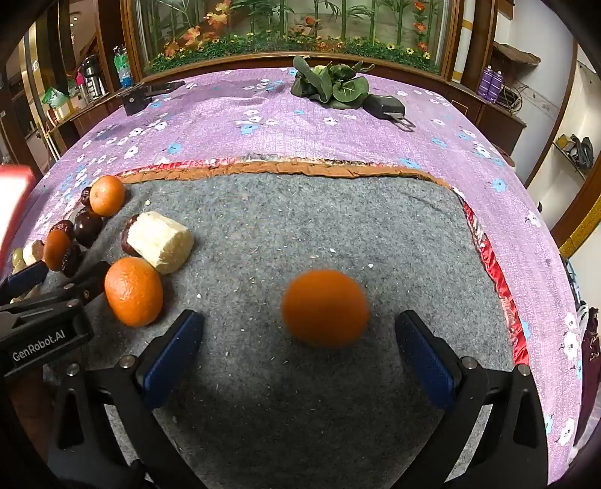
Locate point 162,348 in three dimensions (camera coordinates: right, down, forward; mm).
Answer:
(-50, 38, 70)

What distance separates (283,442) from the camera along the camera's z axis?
0.243 ft

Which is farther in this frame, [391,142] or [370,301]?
[391,142]

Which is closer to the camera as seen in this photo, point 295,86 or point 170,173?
point 170,173

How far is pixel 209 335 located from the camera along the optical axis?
10.4 cm

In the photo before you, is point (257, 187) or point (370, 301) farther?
point (257, 187)

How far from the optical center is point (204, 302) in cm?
11.4

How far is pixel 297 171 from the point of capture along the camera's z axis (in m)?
0.167

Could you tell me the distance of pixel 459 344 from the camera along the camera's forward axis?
0.096m

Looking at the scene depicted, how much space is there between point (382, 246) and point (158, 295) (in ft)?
0.421

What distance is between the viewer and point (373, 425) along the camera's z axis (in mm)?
78

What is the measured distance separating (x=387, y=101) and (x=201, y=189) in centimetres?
26.7

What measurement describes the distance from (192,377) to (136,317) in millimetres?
39

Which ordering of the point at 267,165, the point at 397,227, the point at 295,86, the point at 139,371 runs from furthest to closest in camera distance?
the point at 295,86
the point at 267,165
the point at 397,227
the point at 139,371

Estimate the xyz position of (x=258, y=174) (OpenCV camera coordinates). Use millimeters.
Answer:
(-30, -56, 169)

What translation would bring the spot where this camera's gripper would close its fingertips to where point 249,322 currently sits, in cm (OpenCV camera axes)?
(-2.5, 0.0, -2.0)

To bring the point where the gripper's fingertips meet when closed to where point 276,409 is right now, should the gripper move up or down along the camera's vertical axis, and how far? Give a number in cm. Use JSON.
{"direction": "down", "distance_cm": 3.5}

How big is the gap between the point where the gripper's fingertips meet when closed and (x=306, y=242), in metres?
0.041

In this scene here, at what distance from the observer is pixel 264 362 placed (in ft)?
0.319

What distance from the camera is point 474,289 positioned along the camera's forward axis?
4.49 inches

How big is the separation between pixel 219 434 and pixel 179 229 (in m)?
0.105

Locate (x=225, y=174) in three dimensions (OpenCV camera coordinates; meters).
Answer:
(-0.057, -0.058, 0.170)

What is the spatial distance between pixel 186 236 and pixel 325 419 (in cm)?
11.6

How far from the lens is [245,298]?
4.59 inches

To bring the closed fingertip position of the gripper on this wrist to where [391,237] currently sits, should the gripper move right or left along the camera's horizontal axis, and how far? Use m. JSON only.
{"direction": "right", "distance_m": 0.059}

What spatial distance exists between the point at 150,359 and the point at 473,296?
0.170 meters

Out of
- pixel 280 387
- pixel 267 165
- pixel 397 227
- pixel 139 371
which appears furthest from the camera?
pixel 267 165
